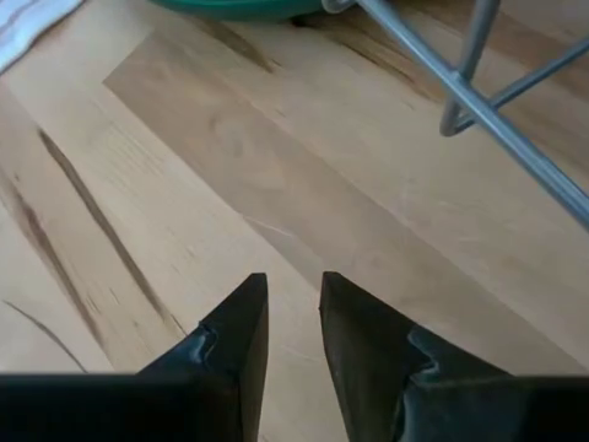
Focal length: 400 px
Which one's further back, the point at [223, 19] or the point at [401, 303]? The point at [223, 19].
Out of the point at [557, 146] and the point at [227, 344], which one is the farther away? The point at [557, 146] is farther.
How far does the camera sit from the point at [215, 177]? Looks like 191 millimetres.
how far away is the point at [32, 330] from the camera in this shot Roughly 185 millimetres from the viewpoint.
